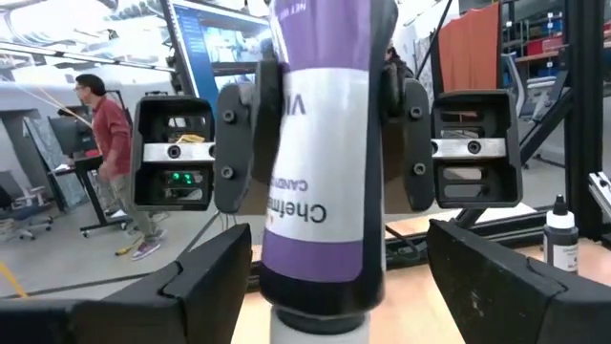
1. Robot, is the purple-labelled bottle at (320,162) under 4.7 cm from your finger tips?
Yes
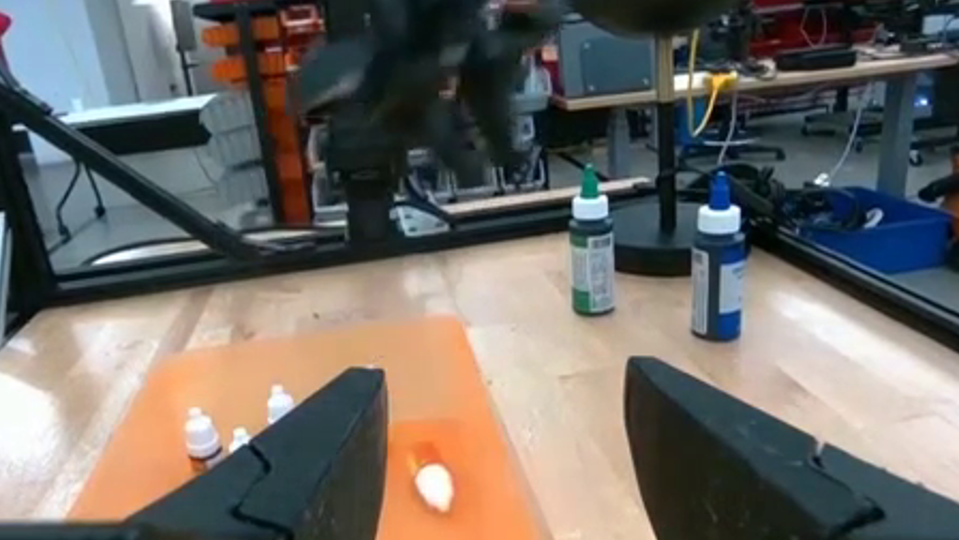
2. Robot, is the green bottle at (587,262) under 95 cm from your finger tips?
Yes
